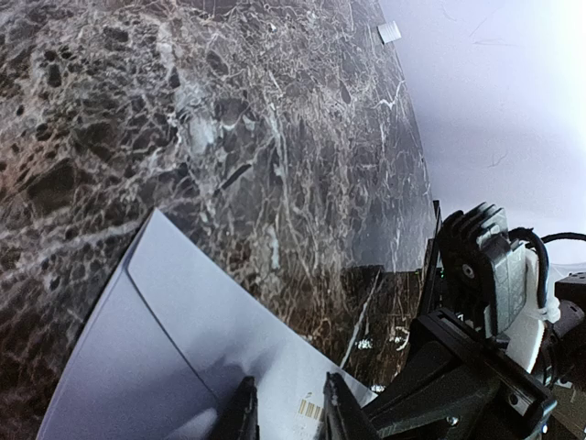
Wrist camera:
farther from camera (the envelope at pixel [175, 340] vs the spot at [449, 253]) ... spot at [449, 253]
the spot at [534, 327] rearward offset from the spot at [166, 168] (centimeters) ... 2.8
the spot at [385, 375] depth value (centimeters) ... 21.9
